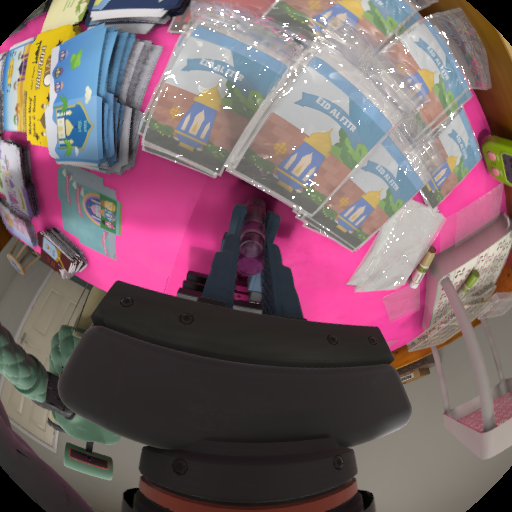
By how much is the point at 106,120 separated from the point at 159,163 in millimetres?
70

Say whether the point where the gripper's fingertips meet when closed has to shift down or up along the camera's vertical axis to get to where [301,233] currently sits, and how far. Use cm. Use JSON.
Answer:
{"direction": "up", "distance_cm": 2.1}

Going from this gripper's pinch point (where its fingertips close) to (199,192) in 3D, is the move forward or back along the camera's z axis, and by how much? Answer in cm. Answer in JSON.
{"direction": "forward", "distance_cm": 3.5}

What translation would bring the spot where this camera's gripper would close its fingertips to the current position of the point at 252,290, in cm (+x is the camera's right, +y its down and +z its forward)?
(0.1, 3.7, 3.4)

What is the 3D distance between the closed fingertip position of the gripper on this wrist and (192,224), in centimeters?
9.8

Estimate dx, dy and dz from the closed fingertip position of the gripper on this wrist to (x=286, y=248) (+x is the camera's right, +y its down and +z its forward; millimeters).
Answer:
(40, -4, 83)

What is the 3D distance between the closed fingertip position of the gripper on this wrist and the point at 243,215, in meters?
0.030

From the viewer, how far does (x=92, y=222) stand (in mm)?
214

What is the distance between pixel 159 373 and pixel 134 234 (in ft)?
0.796

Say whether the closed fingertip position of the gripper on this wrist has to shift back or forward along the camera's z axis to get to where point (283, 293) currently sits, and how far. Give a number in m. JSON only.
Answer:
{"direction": "back", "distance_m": 0.053}

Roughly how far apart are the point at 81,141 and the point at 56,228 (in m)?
0.226

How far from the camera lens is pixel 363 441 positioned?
3.3cm

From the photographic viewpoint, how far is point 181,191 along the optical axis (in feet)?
0.612

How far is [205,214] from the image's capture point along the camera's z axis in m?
0.206

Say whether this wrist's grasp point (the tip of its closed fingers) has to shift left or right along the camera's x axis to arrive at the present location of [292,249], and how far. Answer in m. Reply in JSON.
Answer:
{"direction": "right", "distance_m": 0.048}

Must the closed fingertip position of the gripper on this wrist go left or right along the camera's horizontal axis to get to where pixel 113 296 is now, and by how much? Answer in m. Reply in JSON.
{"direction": "left", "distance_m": 0.043}

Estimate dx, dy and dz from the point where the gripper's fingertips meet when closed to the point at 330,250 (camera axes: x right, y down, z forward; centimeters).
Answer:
(9.6, -0.2, 8.1)

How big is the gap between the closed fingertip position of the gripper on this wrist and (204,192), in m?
0.083

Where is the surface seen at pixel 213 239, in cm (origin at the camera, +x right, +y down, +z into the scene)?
(-5.0, -1.9, 23.1)

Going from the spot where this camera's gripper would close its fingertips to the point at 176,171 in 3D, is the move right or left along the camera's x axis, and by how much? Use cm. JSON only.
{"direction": "left", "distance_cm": 7.3}
